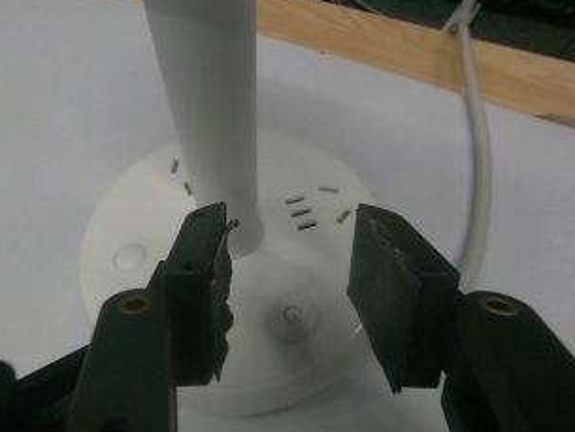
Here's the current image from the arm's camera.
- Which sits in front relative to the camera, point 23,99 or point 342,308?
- point 342,308
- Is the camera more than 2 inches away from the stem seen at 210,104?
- yes
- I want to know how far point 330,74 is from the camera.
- 10.2 inches
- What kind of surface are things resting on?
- They are on a plain, pale white or light grey surface with a wooden strip along its far edge.
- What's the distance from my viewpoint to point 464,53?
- 10.5 inches
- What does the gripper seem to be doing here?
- It seems to be reaching toward the white round base with a power button, perhaps to press the button or grasp something there.
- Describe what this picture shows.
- A dark two-fingered gripper is open over a round white base with a power button, some slots and an upright post, with a pale cable off to the right.
